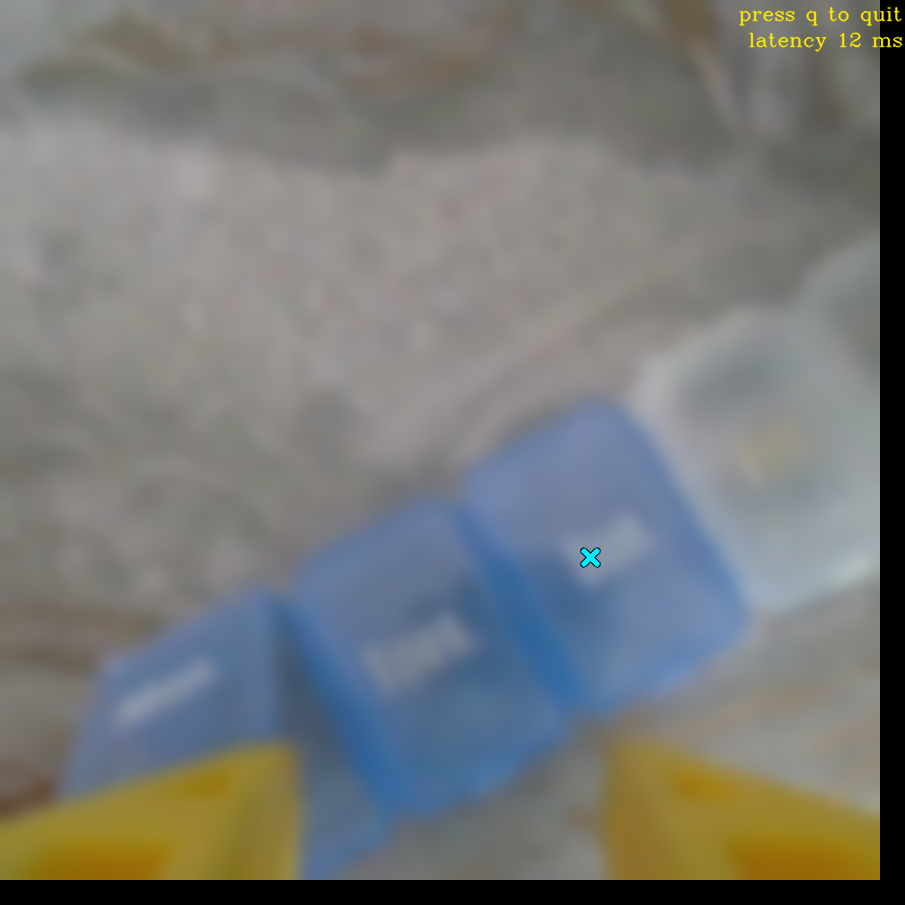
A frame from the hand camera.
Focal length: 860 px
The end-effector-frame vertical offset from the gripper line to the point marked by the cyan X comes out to 0.3 inches up.
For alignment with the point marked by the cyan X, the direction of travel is right.
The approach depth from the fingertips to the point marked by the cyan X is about 1.4 inches.
